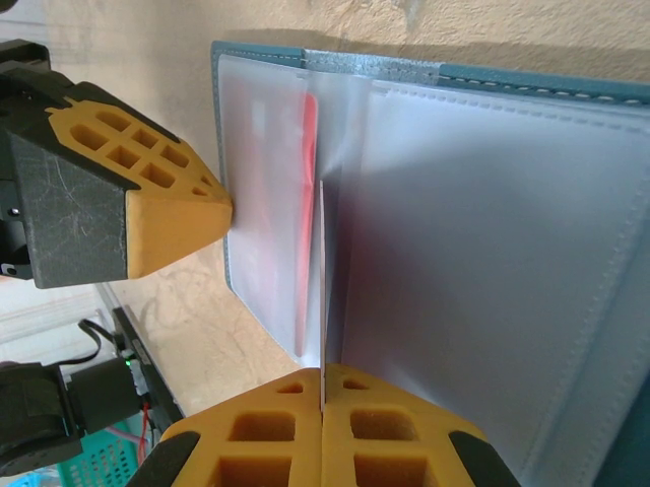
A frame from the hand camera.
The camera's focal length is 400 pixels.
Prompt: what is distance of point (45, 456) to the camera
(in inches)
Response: About 13.3 in.

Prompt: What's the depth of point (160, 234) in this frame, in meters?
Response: About 0.133 m.

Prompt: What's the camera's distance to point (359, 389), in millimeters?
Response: About 80 mm.

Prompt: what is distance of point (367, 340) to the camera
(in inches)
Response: About 4.5 in.

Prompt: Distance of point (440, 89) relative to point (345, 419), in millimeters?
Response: About 63 mm.

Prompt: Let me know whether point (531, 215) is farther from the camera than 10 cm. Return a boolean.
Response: False

